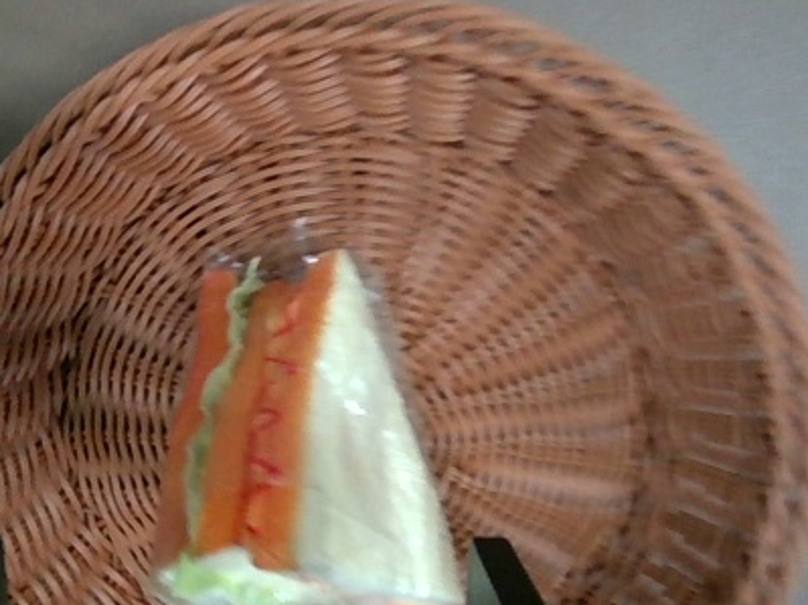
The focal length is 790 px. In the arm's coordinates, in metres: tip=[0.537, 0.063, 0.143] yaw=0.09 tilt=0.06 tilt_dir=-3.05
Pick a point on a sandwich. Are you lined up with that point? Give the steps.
Sandwich: pixel (306, 440)
Going straight down, the gripper lands at: (254, 508)
Error right in the picture ≈ 0.012 m
Error up in the picture ≈ 0.010 m
Picture right, in the arm's axes = (cos(yaw), sin(yaw)) = (cos(0.09), sin(0.09)) = (0.996, 0.090)
Picture up, in the arm's axes = (-sin(yaw), cos(yaw)) = (-0.090, 0.996)
Move = error right × picture right + error up × picture up = 0.012 × (0.996, 0.090) + 0.010 × (-0.090, 0.996) = (0.011, 0.011) m
New position = tip + move = (0.537, 0.063) + (0.011, 0.011) = (0.548, 0.074) m
Length of the move = √(0.011² + 0.011²) = 0.016 m
Lined up (within 0.02 m)? 0.016 < 0.02, so yes
